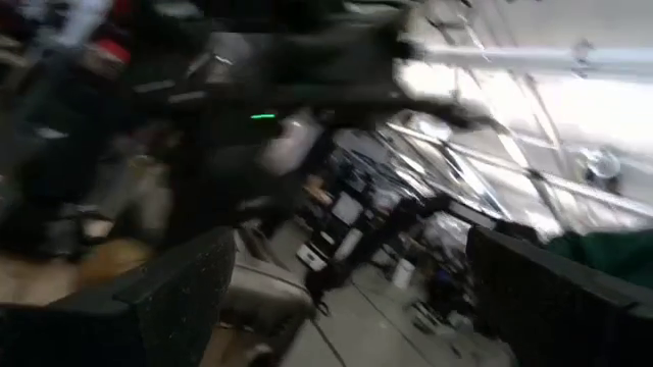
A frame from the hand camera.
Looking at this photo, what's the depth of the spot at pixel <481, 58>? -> 3.10 metres
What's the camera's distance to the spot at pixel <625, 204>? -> 3.62 metres
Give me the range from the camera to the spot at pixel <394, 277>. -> 5.65 metres
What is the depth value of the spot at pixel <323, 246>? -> 4.21 metres
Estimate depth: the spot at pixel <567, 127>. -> 3.64 metres
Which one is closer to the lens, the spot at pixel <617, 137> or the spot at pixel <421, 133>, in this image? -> The spot at pixel <617, 137>
